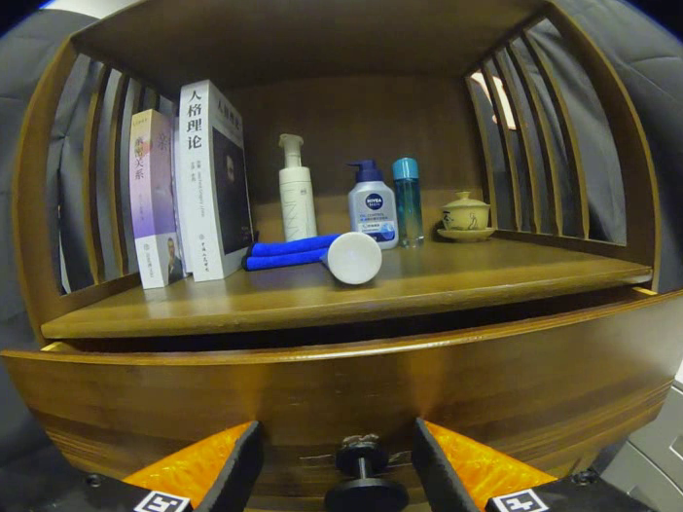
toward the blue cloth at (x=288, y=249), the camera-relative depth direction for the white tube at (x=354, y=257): farther
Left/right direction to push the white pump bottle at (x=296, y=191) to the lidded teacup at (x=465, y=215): right.
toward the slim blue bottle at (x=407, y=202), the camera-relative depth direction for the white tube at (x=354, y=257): farther
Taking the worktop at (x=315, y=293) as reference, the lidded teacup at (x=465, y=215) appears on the right side in the photo.
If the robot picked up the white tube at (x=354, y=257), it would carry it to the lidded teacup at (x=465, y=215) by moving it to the right in the frame.
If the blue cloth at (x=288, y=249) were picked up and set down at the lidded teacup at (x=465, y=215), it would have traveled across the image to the right.
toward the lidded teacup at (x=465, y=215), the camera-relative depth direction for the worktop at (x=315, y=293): farther
